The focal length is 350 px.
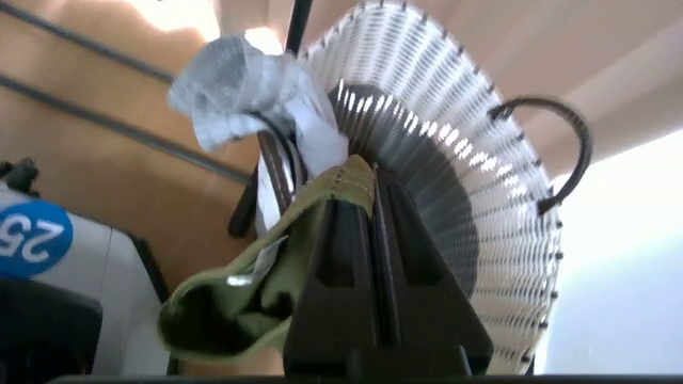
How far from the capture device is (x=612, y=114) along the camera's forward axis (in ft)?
2.282

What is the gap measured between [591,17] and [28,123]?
1.038 meters

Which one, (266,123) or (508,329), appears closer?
(266,123)

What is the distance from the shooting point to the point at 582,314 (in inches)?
30.01

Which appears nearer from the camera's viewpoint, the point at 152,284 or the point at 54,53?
the point at 152,284

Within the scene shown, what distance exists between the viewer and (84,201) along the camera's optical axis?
64.8 centimetres

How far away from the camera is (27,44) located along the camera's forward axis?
2.253ft

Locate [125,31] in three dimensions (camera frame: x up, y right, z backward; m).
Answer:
(0.353, -0.469, -0.742)

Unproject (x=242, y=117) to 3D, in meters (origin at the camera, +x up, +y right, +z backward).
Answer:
(0.061, -0.080, -0.279)

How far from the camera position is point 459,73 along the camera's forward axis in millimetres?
465

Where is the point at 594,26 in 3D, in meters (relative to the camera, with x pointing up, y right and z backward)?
(0.286, 0.430, -0.587)

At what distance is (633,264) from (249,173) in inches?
31.27

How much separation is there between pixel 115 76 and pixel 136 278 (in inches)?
19.08

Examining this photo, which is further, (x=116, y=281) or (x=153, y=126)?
(x=153, y=126)

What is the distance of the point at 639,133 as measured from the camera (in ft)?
2.267

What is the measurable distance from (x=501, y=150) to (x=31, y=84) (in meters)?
0.863

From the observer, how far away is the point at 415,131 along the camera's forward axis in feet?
1.907

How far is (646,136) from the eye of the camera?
686 mm

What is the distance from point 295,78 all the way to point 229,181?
501 mm

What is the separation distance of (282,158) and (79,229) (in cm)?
35.1

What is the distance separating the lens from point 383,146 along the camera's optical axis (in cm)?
66.0

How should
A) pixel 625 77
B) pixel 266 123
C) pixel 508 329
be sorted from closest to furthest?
1. pixel 266 123
2. pixel 508 329
3. pixel 625 77

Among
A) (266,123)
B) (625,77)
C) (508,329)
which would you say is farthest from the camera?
(625,77)
